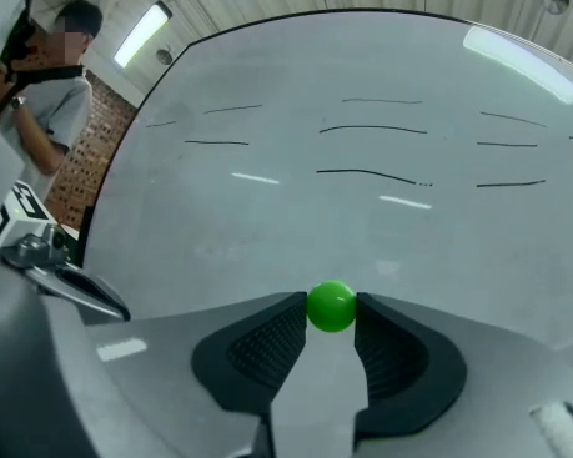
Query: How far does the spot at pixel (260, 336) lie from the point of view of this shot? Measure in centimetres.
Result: 7.5cm
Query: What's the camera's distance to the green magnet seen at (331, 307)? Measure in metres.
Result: 0.103m
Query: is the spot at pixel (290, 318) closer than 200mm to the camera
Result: yes
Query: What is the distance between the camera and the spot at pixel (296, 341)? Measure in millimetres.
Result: 103mm
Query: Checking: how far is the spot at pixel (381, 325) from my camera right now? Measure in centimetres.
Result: 7.6cm
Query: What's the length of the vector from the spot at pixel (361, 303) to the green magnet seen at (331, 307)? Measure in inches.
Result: 0.7in
